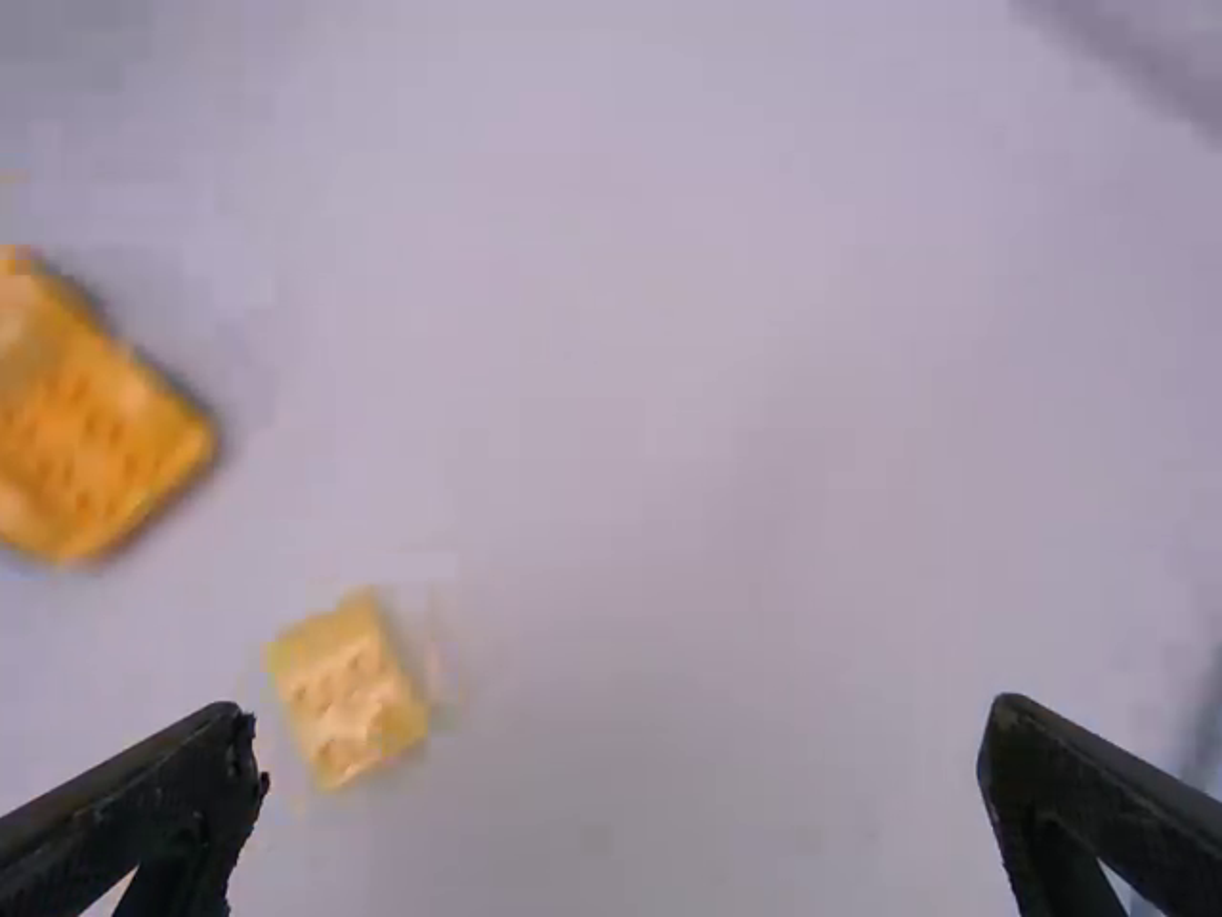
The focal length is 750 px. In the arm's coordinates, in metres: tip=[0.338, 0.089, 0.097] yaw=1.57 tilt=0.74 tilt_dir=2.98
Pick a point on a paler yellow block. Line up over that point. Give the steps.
Paler yellow block: pixel (354, 705)
Where the gripper would land: (556, 704)
Gap right in the picture: about -0.054 m
Gap up in the picture: about 0.001 m
Picture right, in the arm's axes = (cos(yaw), sin(yaw)) = (cos(1.57), sin(1.57)) = (0.001, 1.000)
Picture up, in the arm's axes = (-sin(yaw), cos(yaw)) = (-1.000, 0.001)
Move = gap right * picture right + gap up * picture up = -0.054 * (0.001, 1.000) + 0.001 * (-1.000, 0.001) = (-0.001, -0.054) m
Goal = tip + move = (0.338, 0.089) + (-0.001, -0.054) = (0.337, 0.035) m
Length of the move = sqrt((-0.001)^2 + (-0.054)^2) = 0.054 m
Already lined up (within 0.02 m)? 0.054 >= 0.02, so no
